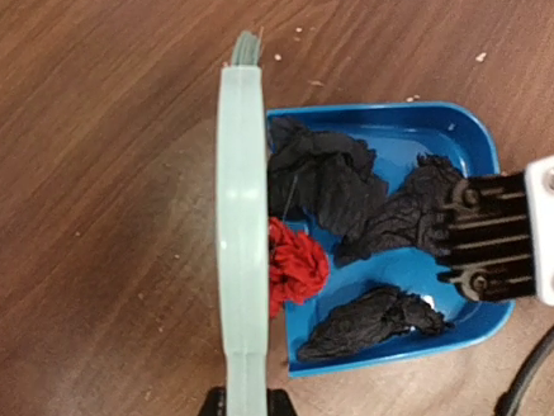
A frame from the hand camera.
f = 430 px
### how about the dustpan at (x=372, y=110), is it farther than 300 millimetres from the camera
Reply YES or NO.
NO.

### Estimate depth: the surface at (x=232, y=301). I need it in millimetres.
It's roughly 83 millimetres from the lens.

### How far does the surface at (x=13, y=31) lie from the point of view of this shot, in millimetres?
Somewhere near 217 millimetres.

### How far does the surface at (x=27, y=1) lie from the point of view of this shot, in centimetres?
22.2 centimetres from the camera.

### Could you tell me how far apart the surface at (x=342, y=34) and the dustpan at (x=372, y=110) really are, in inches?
Roughly 2.3 inches in a straight line.

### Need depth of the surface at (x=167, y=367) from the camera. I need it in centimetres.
About 18.8 centimetres.

